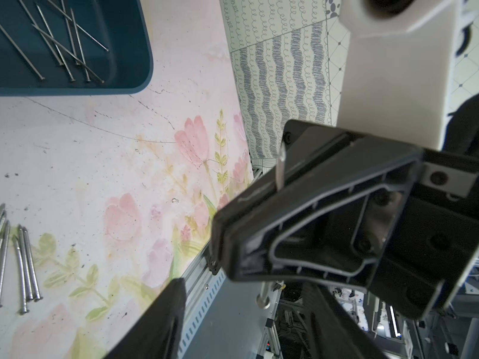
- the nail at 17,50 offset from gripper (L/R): left by 22 centimetres
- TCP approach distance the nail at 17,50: 17 centimetres
